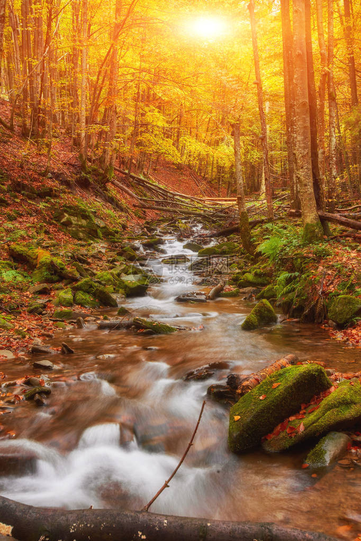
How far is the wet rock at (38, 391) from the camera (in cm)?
460.2
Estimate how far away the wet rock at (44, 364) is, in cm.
548.0
